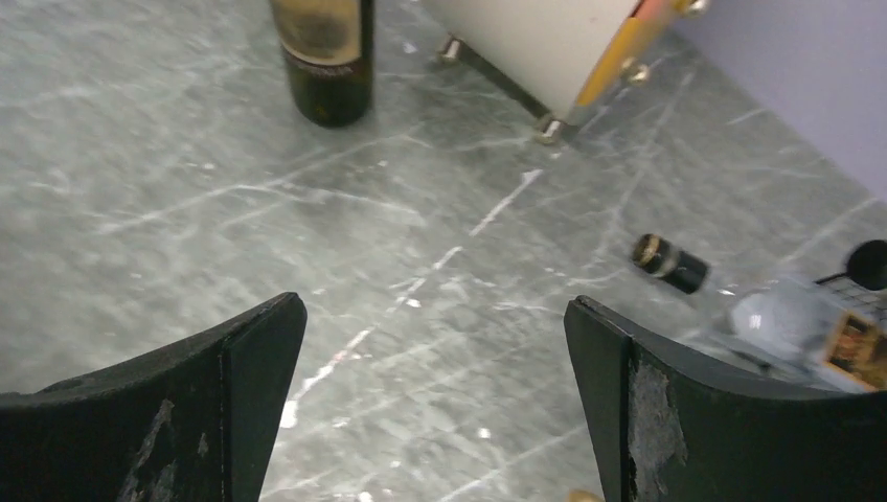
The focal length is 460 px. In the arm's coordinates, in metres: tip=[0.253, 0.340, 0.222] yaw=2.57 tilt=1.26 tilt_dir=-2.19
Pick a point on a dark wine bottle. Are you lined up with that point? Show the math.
Dark wine bottle: pixel (324, 26)
Where the gripper would land if it went straight down: (402, 378)
Gap right in the picture ≈ -0.065 m
Gap up in the picture ≈ 0.205 m
Picture right, in the arm's axes = (cos(yaw), sin(yaw)) = (cos(2.57), sin(2.57)) = (-0.841, 0.541)
Picture up, in the arm's axes = (-sin(yaw), cos(yaw)) = (-0.541, -0.841)
Move = gap right × picture right + gap up × picture up = -0.065 × (-0.841, 0.541) + 0.205 × (-0.541, -0.841) = (-0.056, -0.208) m
Target = tip + move = (0.253, 0.340) + (-0.056, -0.208) = (0.197, 0.132) m
Distance to move = √((-0.056)² + (-0.208)²) = 0.215 m
Lined up (within 0.02 m)? 0.215 ≥ 0.02, so no
